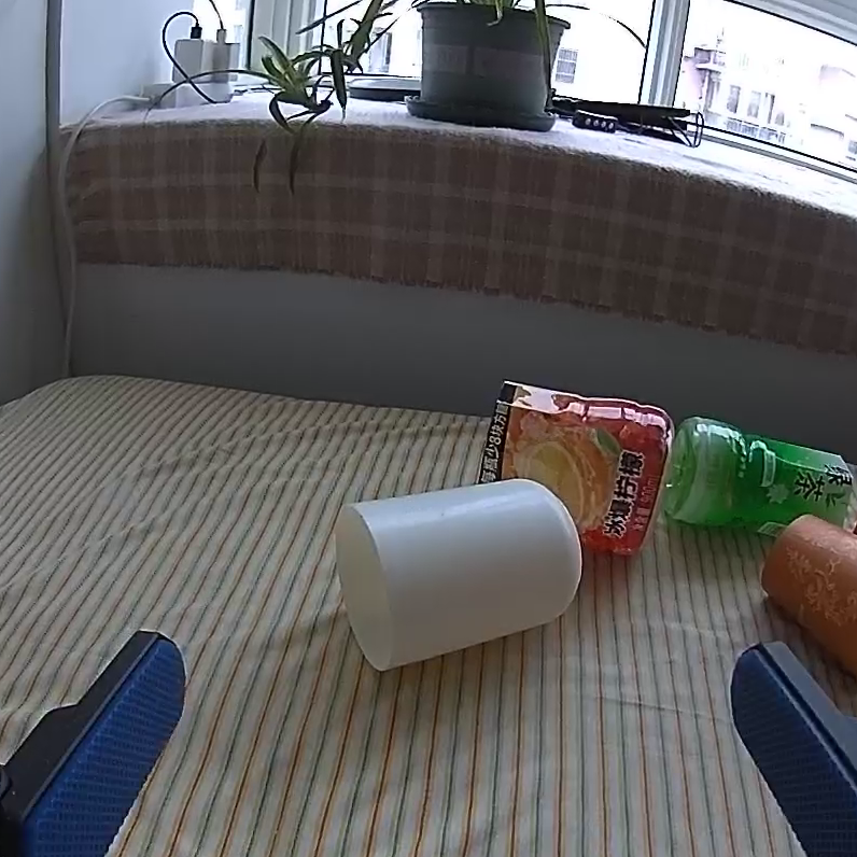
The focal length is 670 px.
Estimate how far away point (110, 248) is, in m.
0.531
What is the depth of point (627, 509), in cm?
32.9
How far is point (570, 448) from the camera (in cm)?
33.5
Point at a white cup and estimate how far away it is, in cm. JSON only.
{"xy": [446, 569], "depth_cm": 26.3}
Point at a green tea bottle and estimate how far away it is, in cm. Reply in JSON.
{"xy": [727, 476], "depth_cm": 36.6}
